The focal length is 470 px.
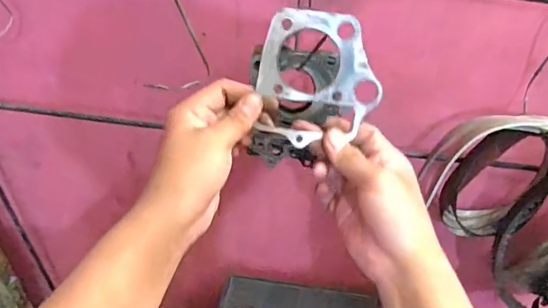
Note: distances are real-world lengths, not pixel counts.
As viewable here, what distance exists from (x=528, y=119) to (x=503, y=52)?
88mm

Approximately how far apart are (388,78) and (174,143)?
29.9 centimetres

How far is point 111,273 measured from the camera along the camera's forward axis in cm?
31.9

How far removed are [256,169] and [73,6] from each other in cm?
29.7

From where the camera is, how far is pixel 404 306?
334 millimetres

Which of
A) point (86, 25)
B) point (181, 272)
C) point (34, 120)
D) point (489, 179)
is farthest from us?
point (181, 272)

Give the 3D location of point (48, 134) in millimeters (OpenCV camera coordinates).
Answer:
(-329, -25, 716)

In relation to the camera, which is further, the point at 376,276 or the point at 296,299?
the point at 296,299

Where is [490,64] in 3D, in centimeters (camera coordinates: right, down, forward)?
(23.9, -9.6, 51.4)

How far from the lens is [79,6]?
1.754 ft

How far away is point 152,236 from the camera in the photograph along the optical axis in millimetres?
332

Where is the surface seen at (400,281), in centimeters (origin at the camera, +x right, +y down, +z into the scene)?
(9.7, 9.7, 33.9)

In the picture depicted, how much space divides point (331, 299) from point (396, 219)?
0.431 metres

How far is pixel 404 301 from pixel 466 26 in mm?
315

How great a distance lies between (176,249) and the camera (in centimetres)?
34.9

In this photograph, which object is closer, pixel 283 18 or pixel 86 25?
pixel 283 18

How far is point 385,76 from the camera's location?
0.550 m

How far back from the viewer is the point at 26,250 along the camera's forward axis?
76.4 centimetres

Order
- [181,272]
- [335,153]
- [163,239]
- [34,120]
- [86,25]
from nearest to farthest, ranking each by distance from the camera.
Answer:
1. [163,239]
2. [335,153]
3. [86,25]
4. [34,120]
5. [181,272]

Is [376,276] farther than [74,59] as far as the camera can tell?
No

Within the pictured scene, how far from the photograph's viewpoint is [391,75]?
0.548 meters

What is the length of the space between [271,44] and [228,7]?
161mm

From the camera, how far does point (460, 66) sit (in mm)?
525
